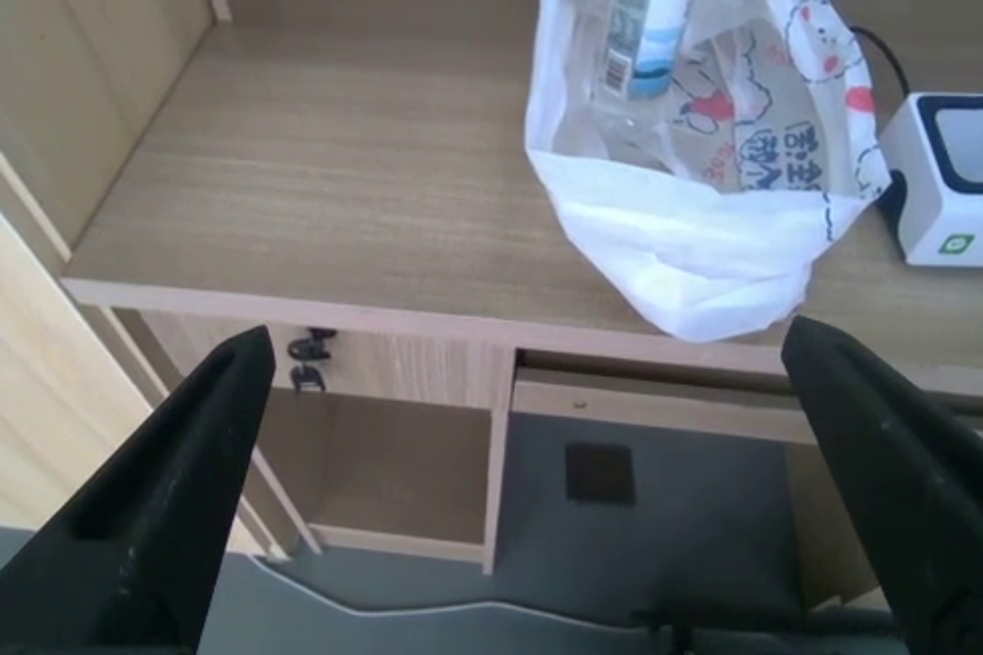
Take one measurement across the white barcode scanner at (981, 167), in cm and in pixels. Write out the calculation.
True size ≈ 12.1 cm
Edge pixels: (981, 95), (981, 265)
Size in the image = 265 - 95 = 170 px
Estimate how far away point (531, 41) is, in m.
0.61
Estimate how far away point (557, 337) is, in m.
0.44
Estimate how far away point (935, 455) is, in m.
0.10
